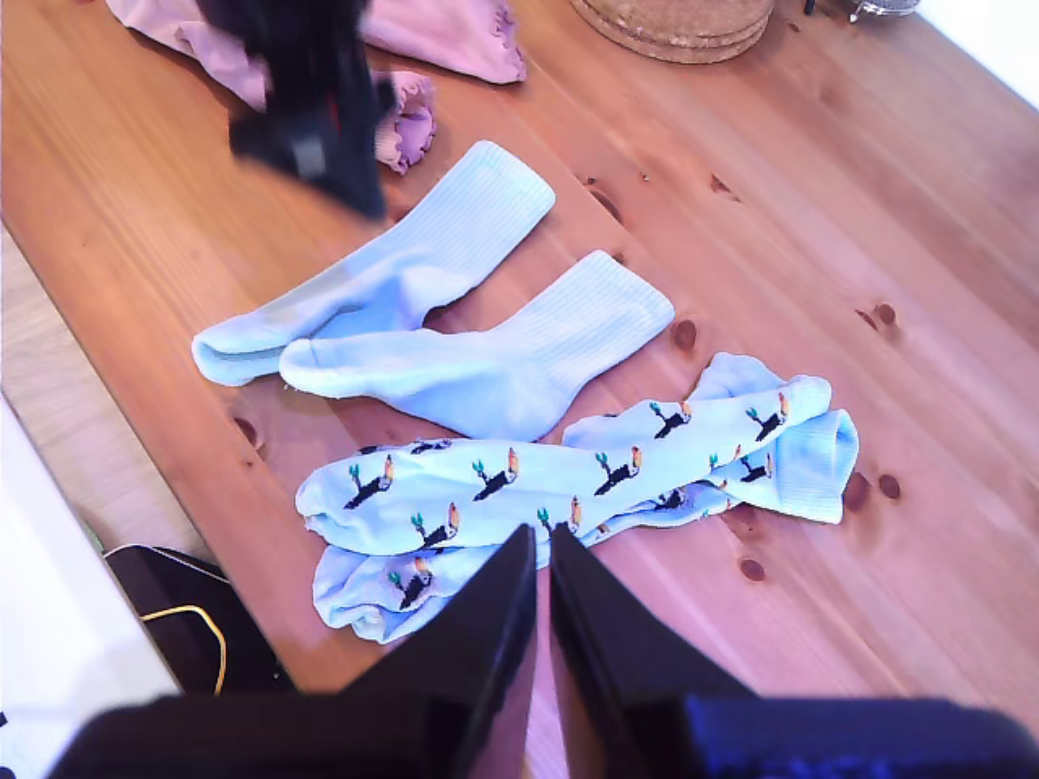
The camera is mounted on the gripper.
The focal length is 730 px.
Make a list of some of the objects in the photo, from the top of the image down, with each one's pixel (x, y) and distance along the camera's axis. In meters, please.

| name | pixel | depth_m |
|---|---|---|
| plain light blue sock | [489, 200] | 0.465 |
| plain light blue sock | [513, 380] | 0.397 |

